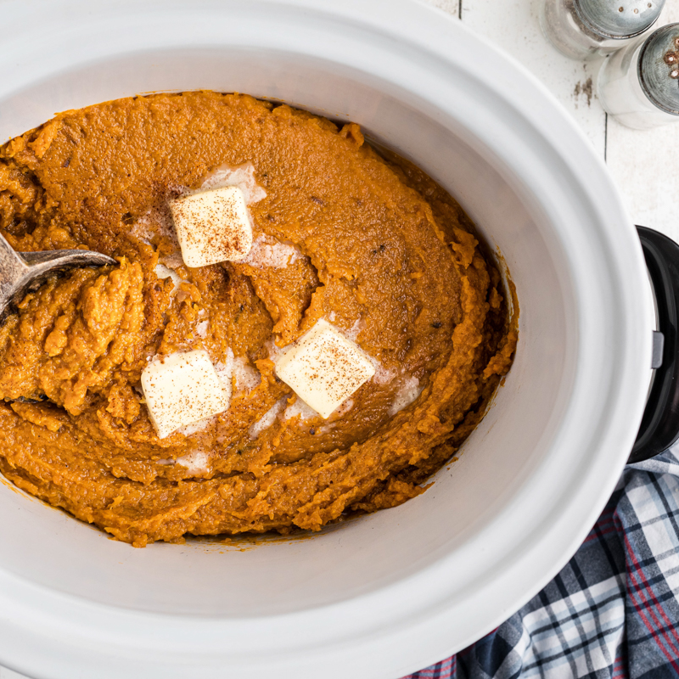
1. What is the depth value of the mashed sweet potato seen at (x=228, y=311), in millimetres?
Its depth is about 383 millimetres.
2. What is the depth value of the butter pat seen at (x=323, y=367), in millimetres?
Its depth is about 370 millimetres.
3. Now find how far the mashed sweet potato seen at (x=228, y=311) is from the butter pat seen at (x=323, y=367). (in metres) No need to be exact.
I get 0.05 metres.
